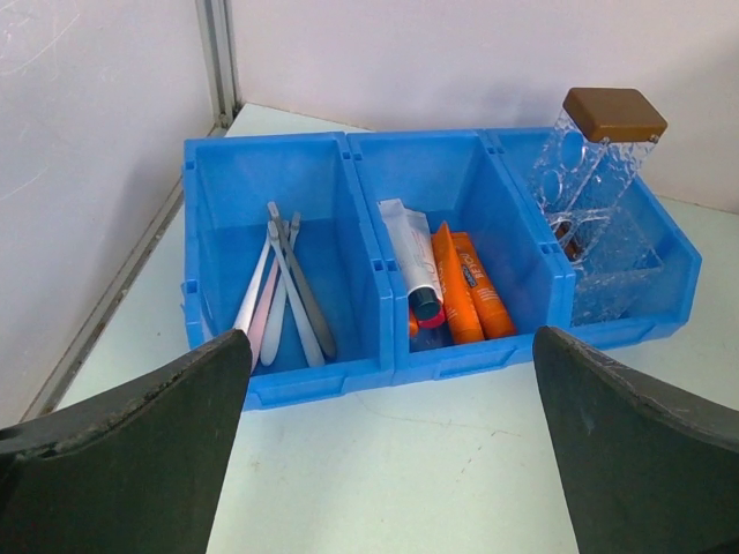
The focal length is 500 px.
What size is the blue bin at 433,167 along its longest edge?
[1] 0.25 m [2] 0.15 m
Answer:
1
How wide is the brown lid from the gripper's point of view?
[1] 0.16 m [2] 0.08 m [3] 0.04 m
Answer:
2
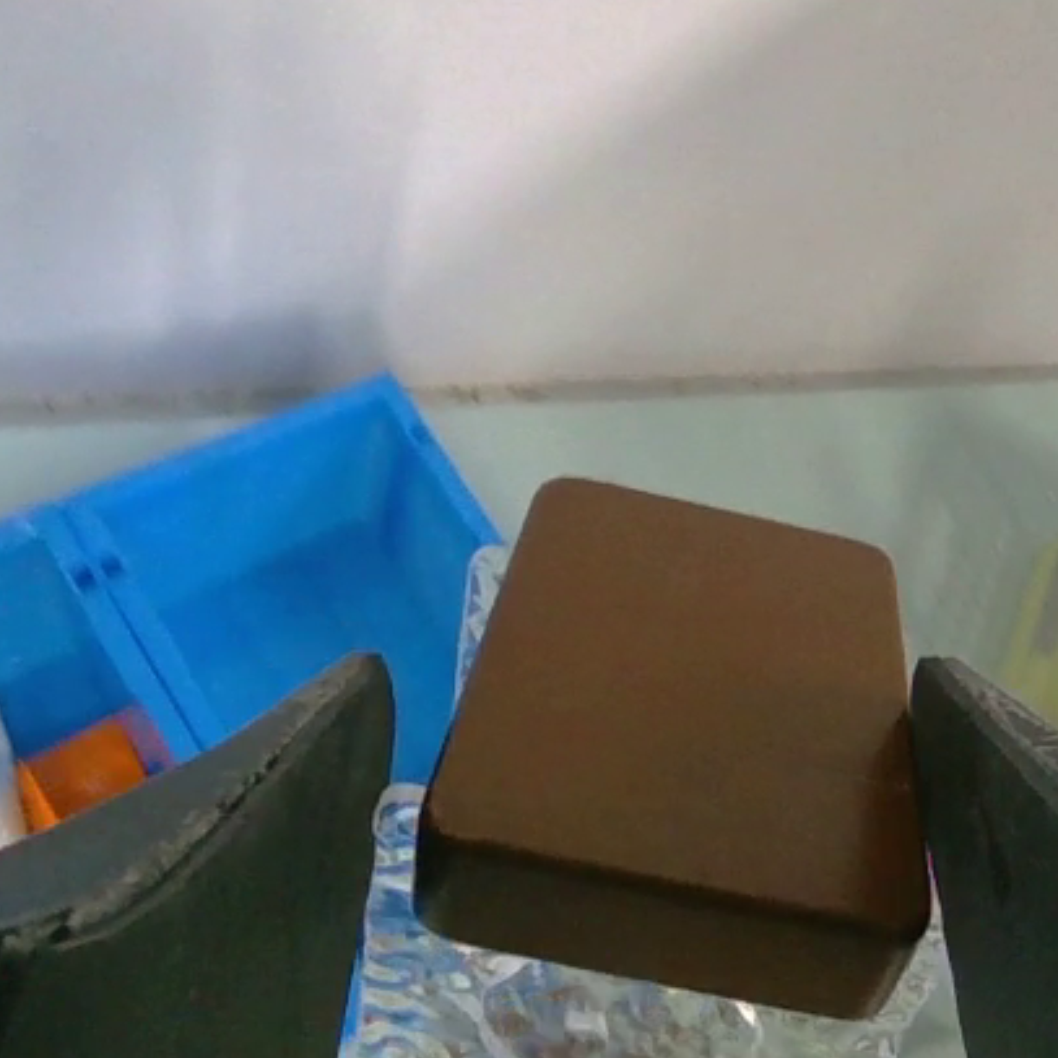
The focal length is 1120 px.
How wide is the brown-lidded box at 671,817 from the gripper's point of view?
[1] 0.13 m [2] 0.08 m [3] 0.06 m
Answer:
3
